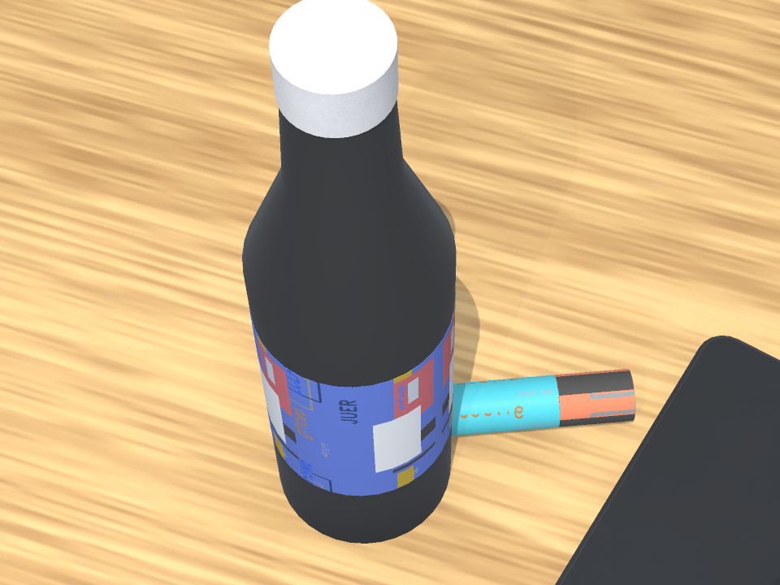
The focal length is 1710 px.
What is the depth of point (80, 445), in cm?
60.4
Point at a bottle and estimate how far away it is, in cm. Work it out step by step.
Pixel: (351, 285)
Edges: (243, 271), (455, 271)
Apparent size = 455 − 243 = 212 px
True size ≈ 5.9 cm
Distance = focal length × true size / apparent size = 1710 × 5.9 / 212 = 47.6 cm
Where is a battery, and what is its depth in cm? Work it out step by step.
Pixel: (543, 402)
Edges: (540, 376), (544, 427)
Apparent size = √((544 − 540)² + (427 − 376)²) = 51 px
True size ≈ 1.8 cm
Distance = focal length × true size / apparent size = 1710 × 1.8 / 51 = 60.4 cm
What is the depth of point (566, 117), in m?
0.67
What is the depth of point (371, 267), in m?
0.45
